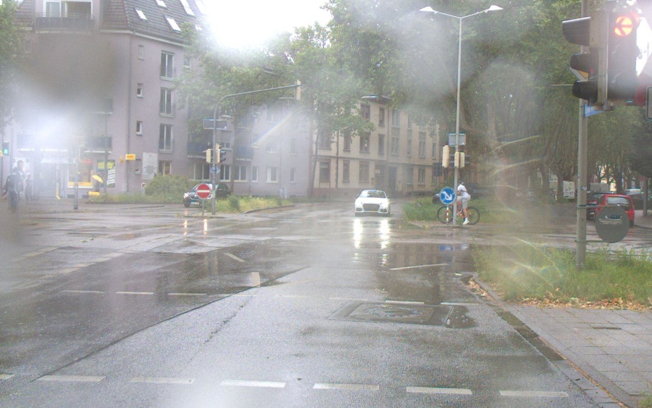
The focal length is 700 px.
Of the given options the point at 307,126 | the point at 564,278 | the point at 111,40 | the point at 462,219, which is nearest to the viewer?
the point at 564,278

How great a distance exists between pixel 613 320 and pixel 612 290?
4.78 ft

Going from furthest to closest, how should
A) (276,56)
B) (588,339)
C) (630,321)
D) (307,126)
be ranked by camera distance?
1. (307,126)
2. (276,56)
3. (630,321)
4. (588,339)

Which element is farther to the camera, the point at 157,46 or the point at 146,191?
the point at 157,46

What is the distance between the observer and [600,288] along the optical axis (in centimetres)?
939

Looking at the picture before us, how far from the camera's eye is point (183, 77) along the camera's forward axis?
5801cm

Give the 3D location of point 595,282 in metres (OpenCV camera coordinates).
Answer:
(3.78, 1.06, 9.73)

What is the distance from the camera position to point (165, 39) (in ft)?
183

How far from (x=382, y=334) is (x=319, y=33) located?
1667 inches

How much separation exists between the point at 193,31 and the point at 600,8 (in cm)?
5576

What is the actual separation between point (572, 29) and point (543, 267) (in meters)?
4.55

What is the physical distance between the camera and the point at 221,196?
3033 cm

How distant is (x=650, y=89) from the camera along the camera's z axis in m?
6.80

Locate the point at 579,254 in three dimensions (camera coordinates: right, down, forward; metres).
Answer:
(4.17, 0.80, 11.42)

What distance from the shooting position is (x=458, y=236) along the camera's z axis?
89.9 ft

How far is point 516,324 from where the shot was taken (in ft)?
25.4

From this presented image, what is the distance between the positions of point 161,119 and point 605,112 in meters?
51.9

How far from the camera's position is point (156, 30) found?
55401mm

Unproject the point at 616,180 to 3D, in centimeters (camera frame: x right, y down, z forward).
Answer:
(296, -23, 702)

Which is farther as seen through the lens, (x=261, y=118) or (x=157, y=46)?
(x=261, y=118)

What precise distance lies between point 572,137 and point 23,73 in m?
36.9

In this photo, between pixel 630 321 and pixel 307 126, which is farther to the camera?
pixel 307 126

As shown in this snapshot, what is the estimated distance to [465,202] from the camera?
29971mm
